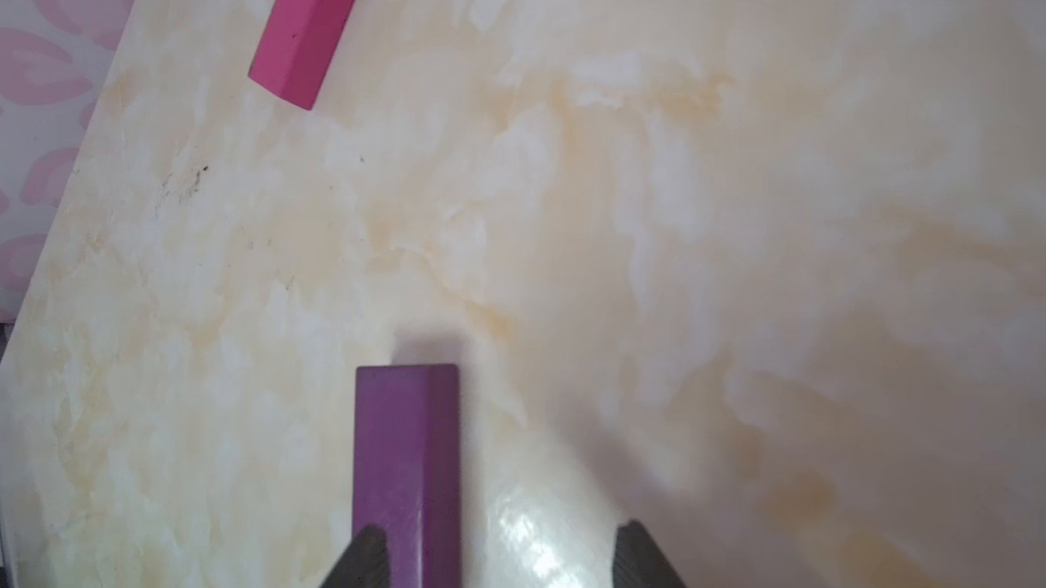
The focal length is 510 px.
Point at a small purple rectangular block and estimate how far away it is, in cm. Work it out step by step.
Location: (408, 399)
Endpoints: (353, 495), (460, 493)
Apparent size = sqrt((460 - 353)^2 + (495 - 493)^2) = 107 px
Actual size: about 3.1 cm
Distance from the camera = focal length * actual size / apparent size = 510 * 3.1 / 107 = 14.8 cm
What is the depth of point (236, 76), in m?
0.244
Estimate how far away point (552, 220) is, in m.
0.136
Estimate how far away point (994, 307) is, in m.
0.086
